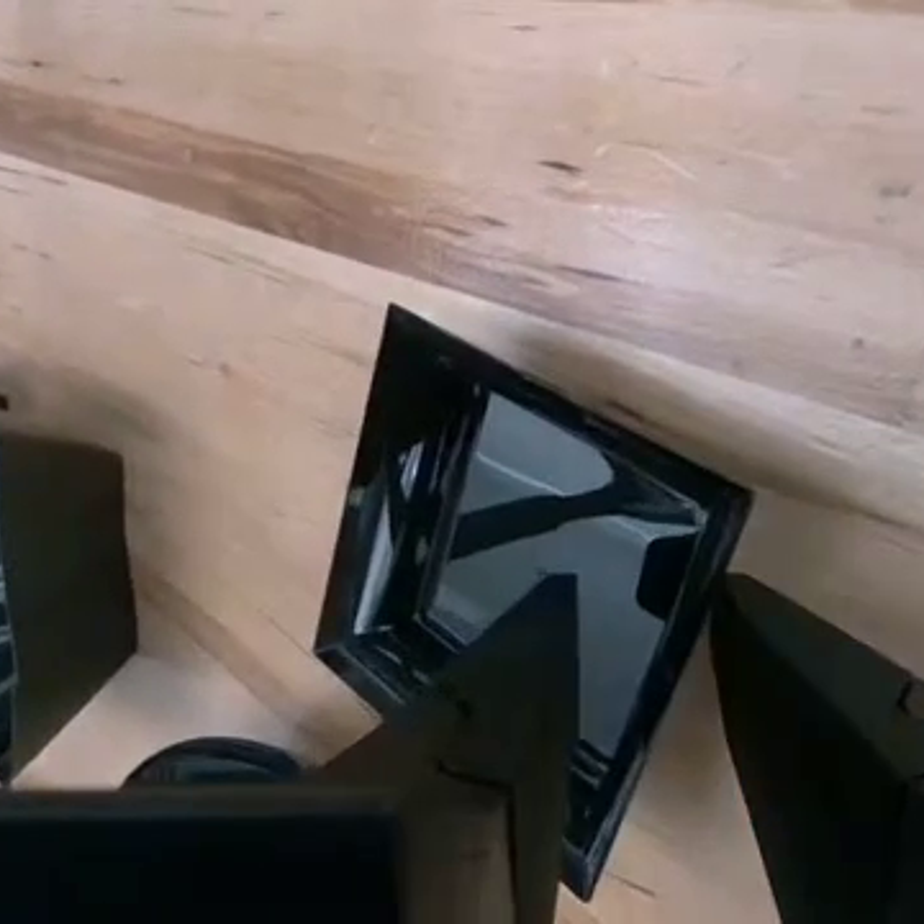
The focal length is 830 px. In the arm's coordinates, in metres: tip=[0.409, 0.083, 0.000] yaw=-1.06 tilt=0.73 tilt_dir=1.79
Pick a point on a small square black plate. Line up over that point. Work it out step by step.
Small square black plate: at (514, 550)
Spot straight below the gripper: (660, 603)
Offset right in the picture ≈ -0.026 m
Offset up in the picture ≈ 0.002 m
Picture right, in the arm's axes = (cos(yaw), sin(yaw)) = (cos(-1.06), sin(-1.06)) = (0.489, -0.872)
Picture up, in the arm's axes = (-sin(yaw), cos(yaw)) = (0.872, 0.489)
Move = offset right × picture right + offset up × picture up = -0.026 × (0.489, -0.872) + 0.002 × (0.872, 0.489) = (-0.011, 0.024) m
New position = tip + move = (0.409, 0.083) + (-0.011, 0.024) = (0.398, 0.107) m
Length of the move = √((-0.011)² + 0.024²) = 0.026 m
Lined up already (within 0.02 m)? 0.026 ≥ 0.02, so no
